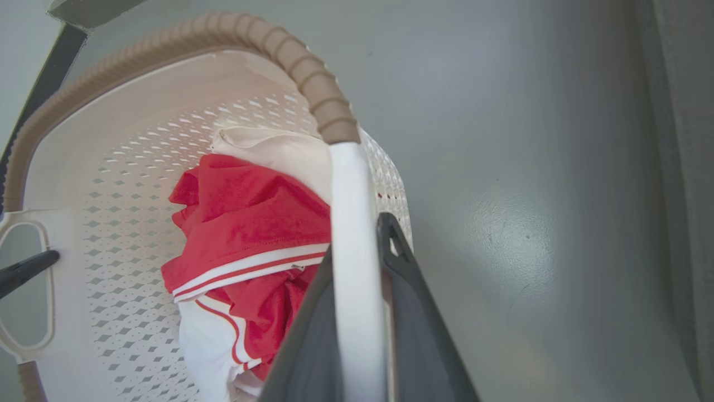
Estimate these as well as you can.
Q: Range to the surface at [148, 305]? Reply in plain English.
A: The camera is separated from the surface at [148, 305] by 246mm.
Q: If I'm looking through this camera, how far away is the surface at [145, 186]? Reply in plain English.
A: In this image, the depth of the surface at [145, 186] is roughly 234mm.
Q: What's the camera depth reading for the surface at [201, 271]? Reply in plain English.
A: Seen from the camera, the surface at [201, 271] lies at a depth of 176mm.
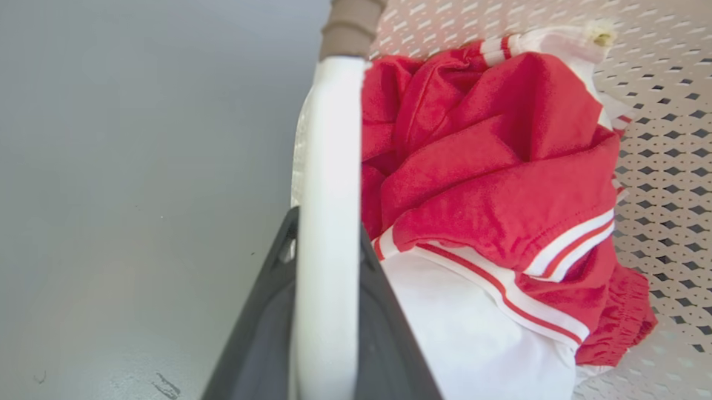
Q: Range to the surface at [34, 124]? Reply in plain English.
A: The camera is separated from the surface at [34, 124] by 208mm.
Q: If I'm looking through this camera, how far away is the surface at [245, 119]? Reply in plain English.
A: In this image, the depth of the surface at [245, 119] is roughly 267mm.
Q: What's the camera depth reading for the surface at [94, 101]? Reply in plain English.
A: Seen from the camera, the surface at [94, 101] lies at a depth of 224mm.
